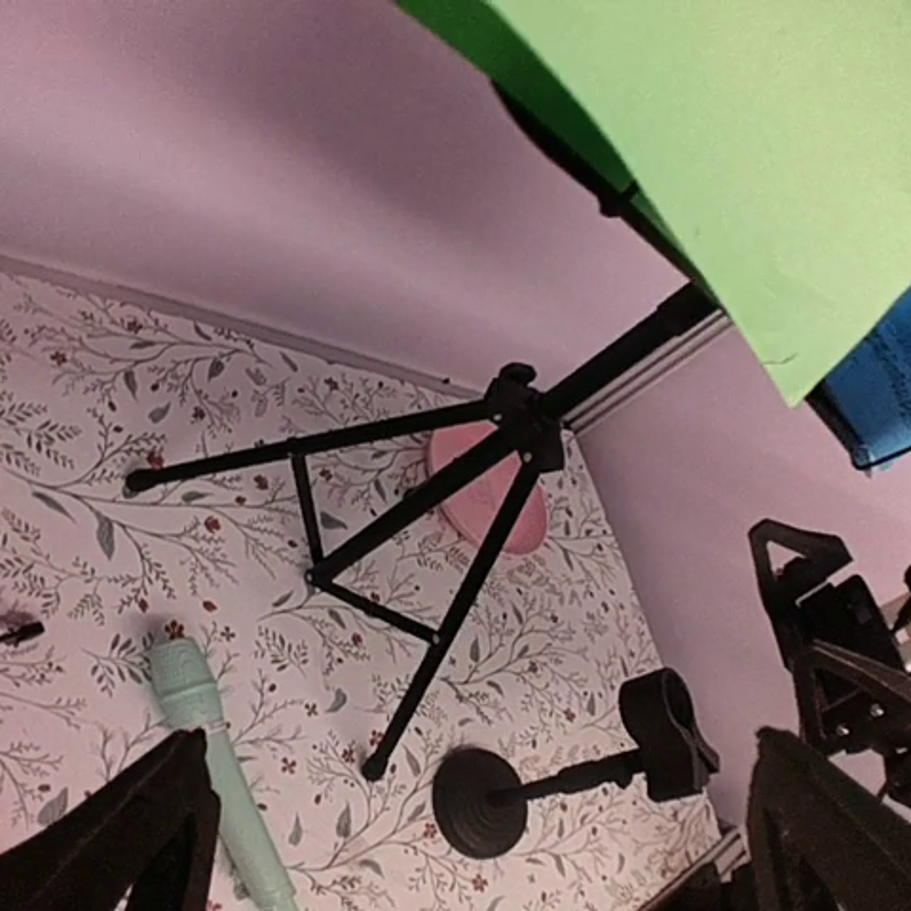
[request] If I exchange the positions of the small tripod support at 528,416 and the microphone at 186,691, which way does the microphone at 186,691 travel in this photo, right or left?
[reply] right
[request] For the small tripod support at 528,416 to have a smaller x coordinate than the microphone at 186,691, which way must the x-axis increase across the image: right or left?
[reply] left
